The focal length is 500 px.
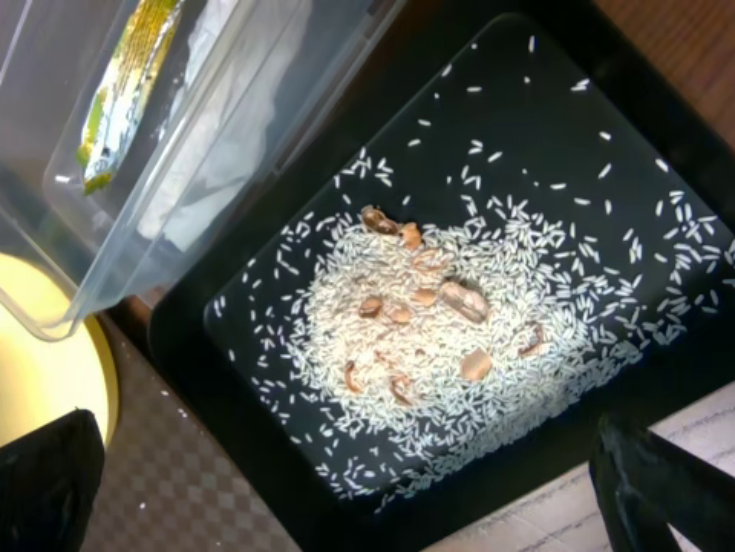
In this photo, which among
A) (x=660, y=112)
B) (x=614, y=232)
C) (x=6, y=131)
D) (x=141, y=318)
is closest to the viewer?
(x=660, y=112)

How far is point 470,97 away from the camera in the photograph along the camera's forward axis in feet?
0.79

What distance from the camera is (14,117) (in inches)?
10.20

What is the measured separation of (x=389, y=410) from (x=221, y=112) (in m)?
0.18

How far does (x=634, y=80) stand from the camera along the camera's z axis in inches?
8.32

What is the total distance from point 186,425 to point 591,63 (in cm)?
31.1

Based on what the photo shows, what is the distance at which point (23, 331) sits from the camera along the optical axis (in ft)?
1.16

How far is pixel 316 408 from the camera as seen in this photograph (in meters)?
0.30

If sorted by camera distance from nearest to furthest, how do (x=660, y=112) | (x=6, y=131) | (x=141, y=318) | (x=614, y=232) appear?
(x=660, y=112) → (x=614, y=232) → (x=6, y=131) → (x=141, y=318)

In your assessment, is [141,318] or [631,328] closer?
[631,328]

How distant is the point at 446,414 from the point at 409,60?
7.13 inches

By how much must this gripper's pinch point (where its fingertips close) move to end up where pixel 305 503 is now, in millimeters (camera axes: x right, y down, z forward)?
(-32, 101, 200)

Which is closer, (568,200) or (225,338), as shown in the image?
(568,200)

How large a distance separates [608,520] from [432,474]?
0.657 feet

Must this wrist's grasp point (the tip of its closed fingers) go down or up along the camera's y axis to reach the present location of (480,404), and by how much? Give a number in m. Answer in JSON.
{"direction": "down", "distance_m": 0.033}

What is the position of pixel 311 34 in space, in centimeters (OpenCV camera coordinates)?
(-2.8, -11.9, 24.2)

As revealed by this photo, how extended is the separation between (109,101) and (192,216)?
0.08m

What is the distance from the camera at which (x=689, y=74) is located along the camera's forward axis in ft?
0.70

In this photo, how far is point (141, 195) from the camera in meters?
0.19

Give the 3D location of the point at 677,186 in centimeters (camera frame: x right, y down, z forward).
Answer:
(13.4, -3.9, 22.1)

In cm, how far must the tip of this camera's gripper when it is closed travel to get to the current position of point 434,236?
17.4

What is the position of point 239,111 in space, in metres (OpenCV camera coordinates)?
(-0.068, -0.087, 0.259)

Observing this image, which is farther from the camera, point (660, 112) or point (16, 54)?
point (16, 54)

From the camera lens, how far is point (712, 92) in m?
0.21

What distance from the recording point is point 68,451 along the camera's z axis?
3.23 inches

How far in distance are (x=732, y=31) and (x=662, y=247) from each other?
3.53 inches

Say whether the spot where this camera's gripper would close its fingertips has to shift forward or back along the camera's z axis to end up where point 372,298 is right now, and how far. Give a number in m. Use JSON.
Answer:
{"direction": "forward", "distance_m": 0.175}
